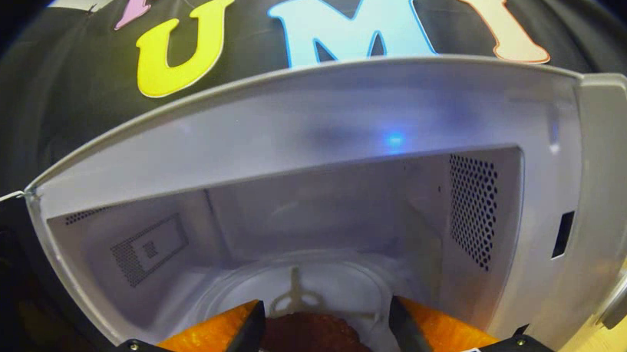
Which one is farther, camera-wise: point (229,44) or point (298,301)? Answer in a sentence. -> That's point (229,44).
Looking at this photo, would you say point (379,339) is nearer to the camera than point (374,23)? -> yes
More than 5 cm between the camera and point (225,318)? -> yes
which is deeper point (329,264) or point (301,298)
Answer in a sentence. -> It would be point (329,264).
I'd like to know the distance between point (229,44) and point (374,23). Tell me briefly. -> Close to 32.0 cm.
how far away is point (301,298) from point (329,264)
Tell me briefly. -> Around 5.8 cm, point to point.
